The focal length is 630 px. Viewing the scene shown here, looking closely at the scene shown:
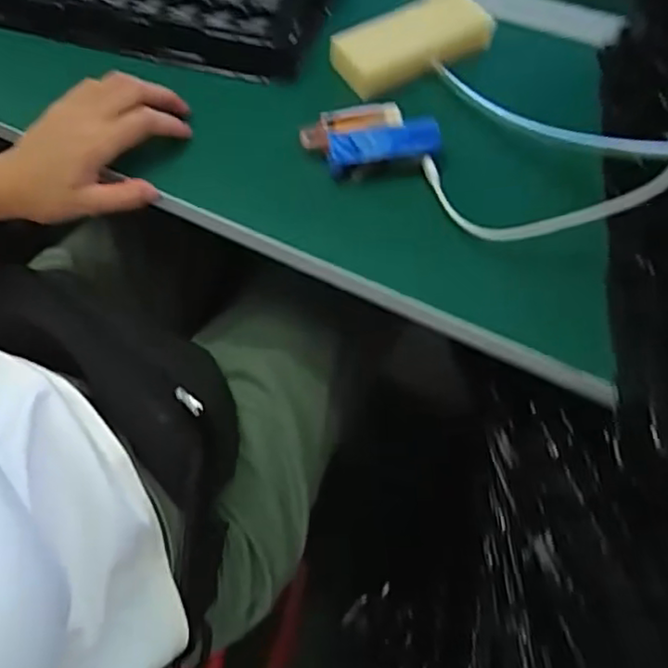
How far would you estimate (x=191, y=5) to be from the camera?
51.4cm

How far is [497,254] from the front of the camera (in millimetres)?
439

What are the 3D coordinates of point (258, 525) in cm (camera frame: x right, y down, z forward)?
(-5.8, 14.4, 47.8)

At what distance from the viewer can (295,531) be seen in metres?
0.497

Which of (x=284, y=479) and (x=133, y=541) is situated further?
(x=284, y=479)

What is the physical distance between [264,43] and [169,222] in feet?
0.660

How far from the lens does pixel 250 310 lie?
1.926ft

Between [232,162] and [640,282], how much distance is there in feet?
0.953

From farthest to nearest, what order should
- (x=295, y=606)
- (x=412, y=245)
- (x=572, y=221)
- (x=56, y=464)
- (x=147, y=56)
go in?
(x=295, y=606), (x=147, y=56), (x=412, y=245), (x=572, y=221), (x=56, y=464)

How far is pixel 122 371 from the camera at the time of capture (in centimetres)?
46.0

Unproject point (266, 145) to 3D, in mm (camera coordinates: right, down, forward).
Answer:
(-53, -147, 480)

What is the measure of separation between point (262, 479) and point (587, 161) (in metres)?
0.323

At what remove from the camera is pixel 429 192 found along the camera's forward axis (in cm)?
45.0

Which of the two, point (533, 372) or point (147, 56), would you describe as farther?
point (147, 56)

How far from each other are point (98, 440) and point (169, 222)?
289 mm

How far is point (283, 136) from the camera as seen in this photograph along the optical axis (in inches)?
18.92

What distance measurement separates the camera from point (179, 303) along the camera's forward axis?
1.959 feet

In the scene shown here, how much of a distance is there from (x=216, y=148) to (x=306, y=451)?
25.2 centimetres

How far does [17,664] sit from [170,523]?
0.204 m

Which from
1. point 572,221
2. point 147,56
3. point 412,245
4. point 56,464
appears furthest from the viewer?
point 147,56

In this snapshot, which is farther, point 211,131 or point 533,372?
point 211,131

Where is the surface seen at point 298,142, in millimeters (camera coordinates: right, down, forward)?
(-28, -146, 476)

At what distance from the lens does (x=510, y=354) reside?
1.362 ft
